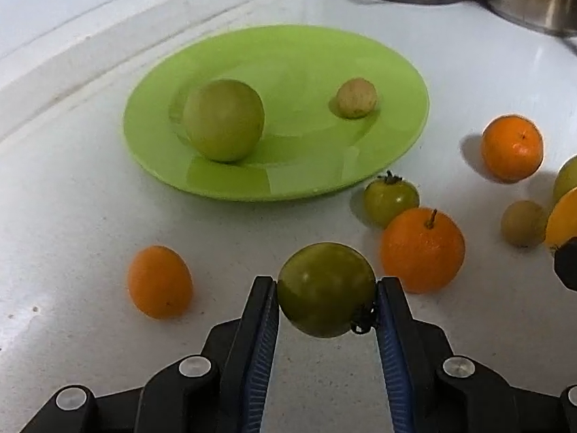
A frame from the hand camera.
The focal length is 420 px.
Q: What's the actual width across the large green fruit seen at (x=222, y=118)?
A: 50 mm
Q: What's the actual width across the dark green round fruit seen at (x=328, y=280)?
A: 27 mm
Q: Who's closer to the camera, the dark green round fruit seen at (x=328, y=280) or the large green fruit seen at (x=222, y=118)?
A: the dark green round fruit
